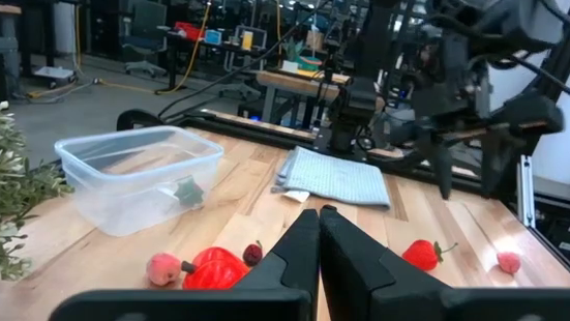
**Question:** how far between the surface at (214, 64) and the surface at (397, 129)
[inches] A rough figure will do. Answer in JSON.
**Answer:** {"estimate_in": 187}

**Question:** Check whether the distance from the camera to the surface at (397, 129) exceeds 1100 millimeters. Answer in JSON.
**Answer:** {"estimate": false}

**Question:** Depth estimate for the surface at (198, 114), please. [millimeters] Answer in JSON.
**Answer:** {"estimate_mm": 857}

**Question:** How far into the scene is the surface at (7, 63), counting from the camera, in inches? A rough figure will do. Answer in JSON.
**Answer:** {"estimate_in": 131}

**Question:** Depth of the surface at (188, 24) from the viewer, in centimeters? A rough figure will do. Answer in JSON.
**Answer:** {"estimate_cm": 461}

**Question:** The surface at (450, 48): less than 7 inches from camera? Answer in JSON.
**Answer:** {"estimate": false}

